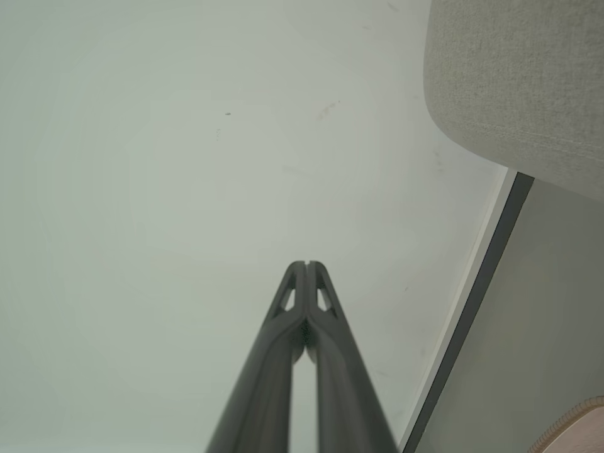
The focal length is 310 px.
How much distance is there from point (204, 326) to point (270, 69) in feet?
1.81

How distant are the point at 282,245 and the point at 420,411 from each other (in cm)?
67.7

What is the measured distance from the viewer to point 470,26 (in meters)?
0.26

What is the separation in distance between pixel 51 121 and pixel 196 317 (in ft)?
1.50

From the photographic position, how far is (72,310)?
2.172ft

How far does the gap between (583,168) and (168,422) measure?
104.0cm

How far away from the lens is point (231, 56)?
500 mm

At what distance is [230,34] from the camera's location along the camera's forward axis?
0.49m

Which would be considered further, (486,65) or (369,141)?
(369,141)

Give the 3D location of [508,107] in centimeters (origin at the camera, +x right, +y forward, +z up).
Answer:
(16.0, 23.5, 9.3)

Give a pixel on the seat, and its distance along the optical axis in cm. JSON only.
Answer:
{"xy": [576, 94], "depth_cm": 17.2}

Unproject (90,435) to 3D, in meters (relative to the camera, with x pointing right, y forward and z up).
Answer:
(-0.623, 0.829, -0.611)

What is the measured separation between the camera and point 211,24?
0.48m

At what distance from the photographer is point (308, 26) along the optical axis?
0.49 metres

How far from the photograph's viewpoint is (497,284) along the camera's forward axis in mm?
669

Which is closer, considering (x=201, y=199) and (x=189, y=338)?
(x=201, y=199)

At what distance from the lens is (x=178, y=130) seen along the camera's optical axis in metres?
0.54

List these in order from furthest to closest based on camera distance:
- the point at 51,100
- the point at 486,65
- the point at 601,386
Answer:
the point at 51,100, the point at 601,386, the point at 486,65
